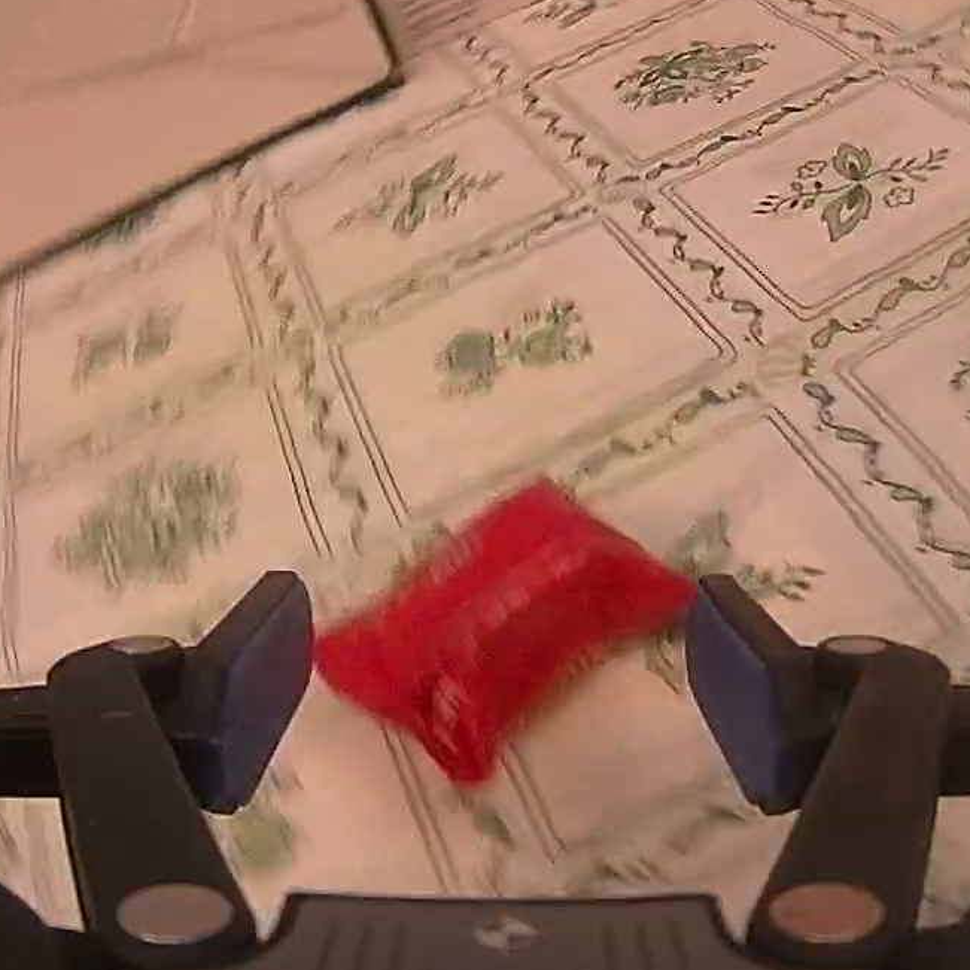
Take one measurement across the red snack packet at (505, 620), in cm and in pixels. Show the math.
Actual size ≈ 5.4 cm
Edge pixels: (387, 720), (614, 530)
Size in the image = sqrt((614 - 387)^2 + (720 - 530)^2) = 296 px
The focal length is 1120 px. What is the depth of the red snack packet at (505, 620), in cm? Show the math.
Depth = focal length * actual size / size in the image = 1120 * 5.4 / 296 = 20.4 cm
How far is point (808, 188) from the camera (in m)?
0.292
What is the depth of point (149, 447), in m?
0.293
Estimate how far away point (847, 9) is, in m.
0.359
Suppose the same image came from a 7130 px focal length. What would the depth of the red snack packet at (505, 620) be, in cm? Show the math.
Depth = focal length * actual size / size in the image = 7130 * 5.4 / 296 = 130.1 cm
